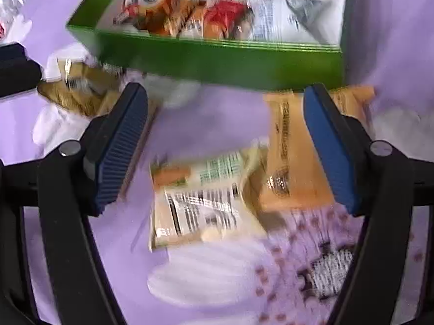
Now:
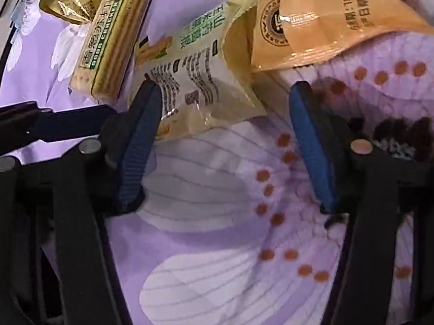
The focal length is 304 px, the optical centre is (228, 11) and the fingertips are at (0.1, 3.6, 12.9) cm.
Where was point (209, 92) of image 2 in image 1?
[228, 221]
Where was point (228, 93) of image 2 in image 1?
[244, 224]
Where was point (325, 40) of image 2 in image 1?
[315, 199]
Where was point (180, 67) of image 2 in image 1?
[204, 199]
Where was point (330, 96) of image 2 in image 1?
[309, 226]
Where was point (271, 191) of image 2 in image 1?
[266, 280]
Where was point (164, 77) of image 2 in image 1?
[187, 202]
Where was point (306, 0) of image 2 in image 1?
[307, 174]
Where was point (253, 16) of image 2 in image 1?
[262, 170]
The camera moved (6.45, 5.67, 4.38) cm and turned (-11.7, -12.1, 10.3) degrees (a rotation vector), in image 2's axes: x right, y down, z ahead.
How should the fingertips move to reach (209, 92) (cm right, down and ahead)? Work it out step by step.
Match in image 1: (228, 221)
Lens distortion: large, but it has little effect on this depth
Without the rotation = (228, 221) rotated by (11.7, 12.1, -10.3) degrees = (319, 136)
Shift in x = 319 - 209 = 110 px
Pixels from centre = 319 - 228 = 91 px
Depth = (focal length · move right - pixels from centre · move ahead) / shift = (304 · 6.45 - 91 · 4.38) / 110 = (1960.8 - 398.58) / 110 = 1562.22 / 110 = 14.2 cm
Right of the camera = (x - centre x) · depth / focal length = (209 - 228) · 14.2 / 304 = -0.9 cm
Down from the camera = (y - centre y) · depth / focal length = (92 - 11) · 14.2 / 304 = 3.8 cm
Offset = (right, down, depth) - fingertips = (-0.9, 3.8, 14.2) - (0.1, 3.6, 12.9) = (-1.0, 0.2, 1.3) cm
Between the fingers? maybe
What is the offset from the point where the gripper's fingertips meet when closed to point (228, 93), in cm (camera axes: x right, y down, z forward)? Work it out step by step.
Match in image 1: (244, 224)
Lens distortion: too large to triangulate
Depth ≈ 12.7 cm
Right of the camera = (x - centre x) · depth / focal length = (228 - 228) · 12.7 / 304 = 0.0 cm
Down from the camera = (y - centre y) · depth / focal length = (93 - 11) · 12.7 / 304 = 3.4 cm
Offset = (right, down, depth) - fingertips = (0.0, 3.4, 12.7) - (0.1, 3.6, 12.9) = (-0.1, -0.2, -0.2) cm
Between the fingers? yes
